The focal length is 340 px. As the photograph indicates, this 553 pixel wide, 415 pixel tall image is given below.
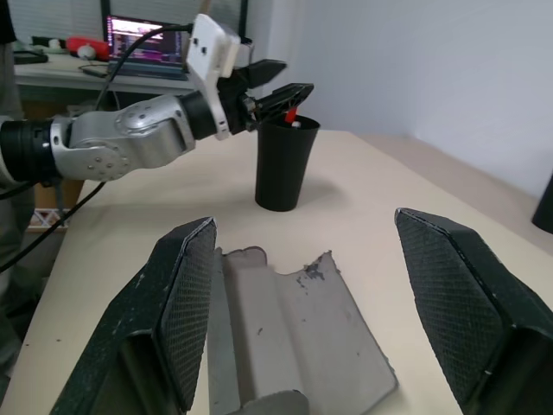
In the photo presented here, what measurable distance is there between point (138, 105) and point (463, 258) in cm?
33.8

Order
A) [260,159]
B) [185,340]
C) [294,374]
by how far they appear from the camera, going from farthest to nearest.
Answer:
1. [260,159]
2. [294,374]
3. [185,340]

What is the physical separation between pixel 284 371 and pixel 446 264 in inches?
7.74

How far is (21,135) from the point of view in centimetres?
30.6

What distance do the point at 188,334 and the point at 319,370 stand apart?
0.667 ft

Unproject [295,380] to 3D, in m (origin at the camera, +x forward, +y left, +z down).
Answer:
(0.234, -0.016, 0.122)

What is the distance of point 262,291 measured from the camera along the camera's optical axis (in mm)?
307

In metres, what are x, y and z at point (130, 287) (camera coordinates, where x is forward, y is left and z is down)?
(0.066, 0.027, 0.016)

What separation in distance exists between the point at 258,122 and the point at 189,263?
31.2cm

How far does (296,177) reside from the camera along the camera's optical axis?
43.9 centimetres

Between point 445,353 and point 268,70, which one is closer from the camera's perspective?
point 445,353

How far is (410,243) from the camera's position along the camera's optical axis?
9.4 cm

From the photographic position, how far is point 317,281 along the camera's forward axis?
32.0cm

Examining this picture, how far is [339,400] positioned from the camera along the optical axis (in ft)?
0.740

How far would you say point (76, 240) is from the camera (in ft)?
1.131

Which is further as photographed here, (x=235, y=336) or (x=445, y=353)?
(x=235, y=336)

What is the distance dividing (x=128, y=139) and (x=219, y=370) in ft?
0.728

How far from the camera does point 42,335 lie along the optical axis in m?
0.247

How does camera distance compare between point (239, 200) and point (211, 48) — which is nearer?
point (211, 48)

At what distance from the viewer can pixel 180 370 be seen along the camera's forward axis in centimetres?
6.7

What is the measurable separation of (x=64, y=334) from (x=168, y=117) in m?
0.203

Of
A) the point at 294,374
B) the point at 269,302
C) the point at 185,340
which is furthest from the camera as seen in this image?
the point at 269,302

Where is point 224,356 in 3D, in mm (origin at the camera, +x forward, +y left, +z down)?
(216, 30, 97)
